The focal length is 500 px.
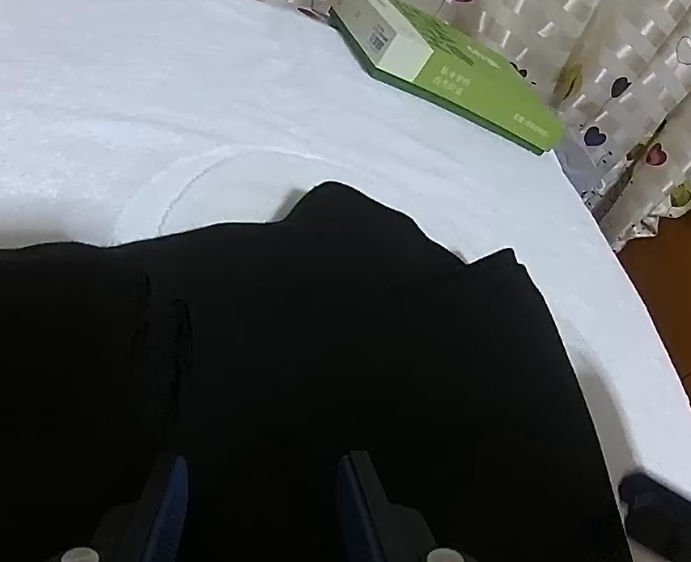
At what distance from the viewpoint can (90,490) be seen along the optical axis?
0.102 metres

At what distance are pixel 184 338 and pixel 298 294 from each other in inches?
1.84

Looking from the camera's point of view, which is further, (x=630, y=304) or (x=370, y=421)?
(x=630, y=304)

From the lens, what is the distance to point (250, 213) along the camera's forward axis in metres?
0.205

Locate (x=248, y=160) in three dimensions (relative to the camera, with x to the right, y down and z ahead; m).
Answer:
(-0.044, -0.057, 0.228)

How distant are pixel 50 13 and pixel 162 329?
0.236 meters

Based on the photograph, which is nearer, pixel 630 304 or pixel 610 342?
pixel 610 342

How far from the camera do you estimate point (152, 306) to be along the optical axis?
0.463ft

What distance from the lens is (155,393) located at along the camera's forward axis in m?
0.126

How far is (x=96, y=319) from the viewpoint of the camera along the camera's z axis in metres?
0.127

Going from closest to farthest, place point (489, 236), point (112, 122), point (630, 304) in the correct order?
1. point (112, 122)
2. point (489, 236)
3. point (630, 304)

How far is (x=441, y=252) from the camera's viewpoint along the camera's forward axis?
23.7cm

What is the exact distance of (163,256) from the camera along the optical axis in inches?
6.11

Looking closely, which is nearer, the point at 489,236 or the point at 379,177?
the point at 379,177

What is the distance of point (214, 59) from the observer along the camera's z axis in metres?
0.278

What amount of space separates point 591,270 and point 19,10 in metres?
0.462

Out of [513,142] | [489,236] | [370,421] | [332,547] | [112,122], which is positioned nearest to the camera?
[332,547]

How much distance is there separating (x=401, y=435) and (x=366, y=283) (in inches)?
2.39

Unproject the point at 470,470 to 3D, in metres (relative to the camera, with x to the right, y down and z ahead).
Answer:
(0.047, 0.066, 0.165)

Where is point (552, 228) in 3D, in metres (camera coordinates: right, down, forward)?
(0.175, -0.046, 0.392)

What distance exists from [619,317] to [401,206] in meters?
0.232

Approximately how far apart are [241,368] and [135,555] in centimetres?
8.1

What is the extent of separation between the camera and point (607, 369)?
0.305 metres
